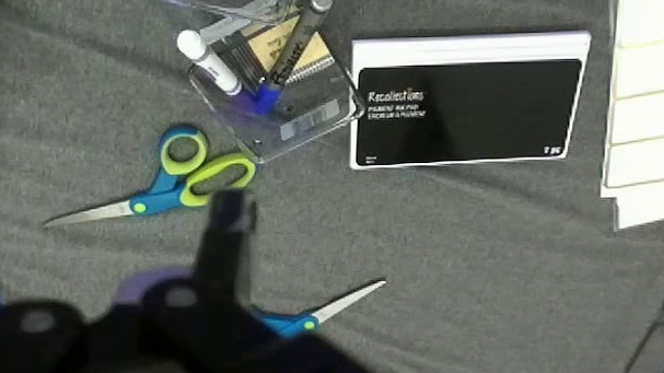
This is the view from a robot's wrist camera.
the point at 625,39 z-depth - 67.1 centimeters
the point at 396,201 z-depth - 76.5 centimeters
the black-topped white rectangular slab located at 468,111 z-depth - 69.2 centimeters
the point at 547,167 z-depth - 75.2 centimeters
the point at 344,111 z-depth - 69.0 centimeters
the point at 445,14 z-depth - 64.4 centimeters
